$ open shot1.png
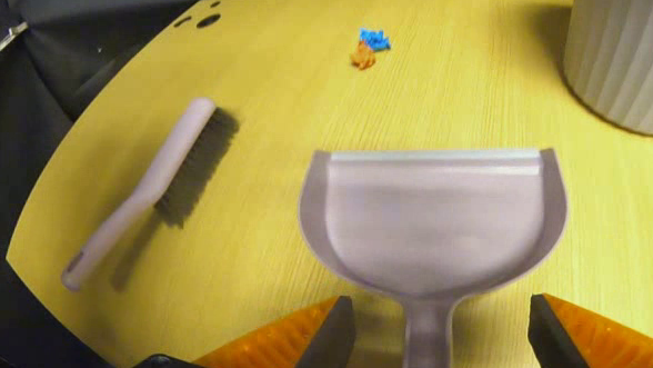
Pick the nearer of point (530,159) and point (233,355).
Point (233,355).

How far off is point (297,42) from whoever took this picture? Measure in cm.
Approximately 49.4 cm.

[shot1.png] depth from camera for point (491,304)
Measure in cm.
Approximately 22.3 cm.

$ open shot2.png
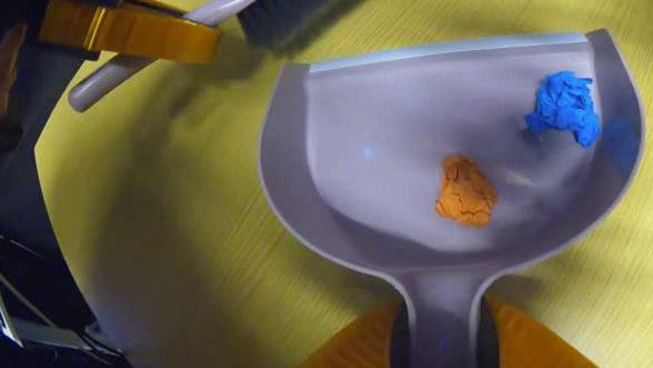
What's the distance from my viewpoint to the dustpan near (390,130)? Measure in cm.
Approximately 18.3 cm.

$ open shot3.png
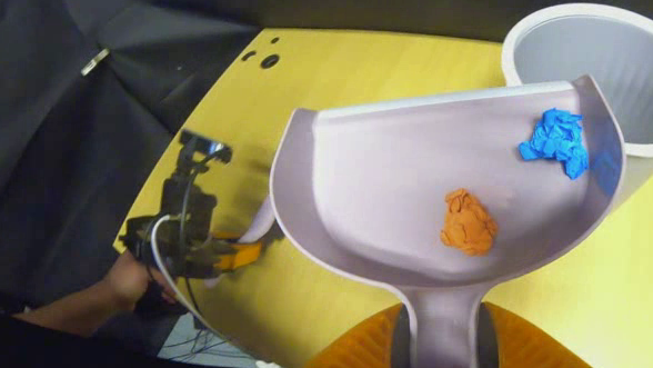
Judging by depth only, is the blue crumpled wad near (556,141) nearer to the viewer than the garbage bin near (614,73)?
Yes.

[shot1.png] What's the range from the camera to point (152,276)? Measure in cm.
Approximately 33.0 cm.

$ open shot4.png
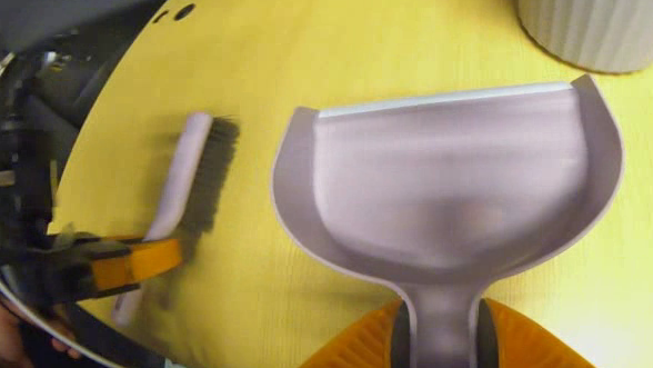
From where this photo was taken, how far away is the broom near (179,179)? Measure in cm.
Approximately 33.6 cm.

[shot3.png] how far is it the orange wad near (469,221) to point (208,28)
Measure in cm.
Approximately 92.1 cm.

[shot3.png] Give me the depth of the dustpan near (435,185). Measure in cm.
Approximately 17.2 cm.

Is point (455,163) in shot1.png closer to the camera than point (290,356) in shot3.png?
Yes.

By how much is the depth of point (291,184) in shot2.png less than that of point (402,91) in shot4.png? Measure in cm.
16.9 cm.

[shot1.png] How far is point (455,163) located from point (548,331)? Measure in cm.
Approximately 19.3 cm.

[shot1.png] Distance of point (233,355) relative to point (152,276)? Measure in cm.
Approximately 27.3 cm.

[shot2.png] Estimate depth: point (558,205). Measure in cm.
Approximately 13.9 cm.

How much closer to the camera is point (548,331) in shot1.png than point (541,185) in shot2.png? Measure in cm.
4.3 cm.

